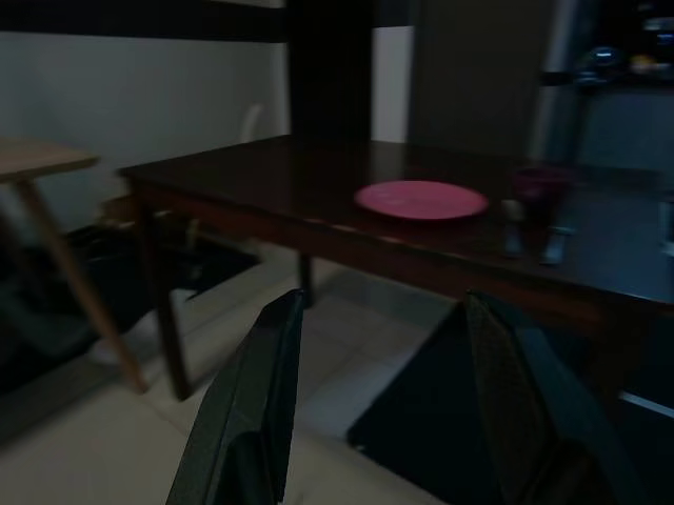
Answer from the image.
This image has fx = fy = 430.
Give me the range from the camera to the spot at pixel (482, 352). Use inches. 4 inches, roughly.
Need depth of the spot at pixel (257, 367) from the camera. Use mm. The spot at pixel (257, 367) sits about 76 millimetres away.
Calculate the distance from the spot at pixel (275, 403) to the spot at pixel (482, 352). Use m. approx 0.05 metres
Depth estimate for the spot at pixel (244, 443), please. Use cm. It's roughly 6 centimetres from the lens.
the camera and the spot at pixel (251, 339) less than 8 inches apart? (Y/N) Y
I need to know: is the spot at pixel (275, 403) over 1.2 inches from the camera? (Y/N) Y
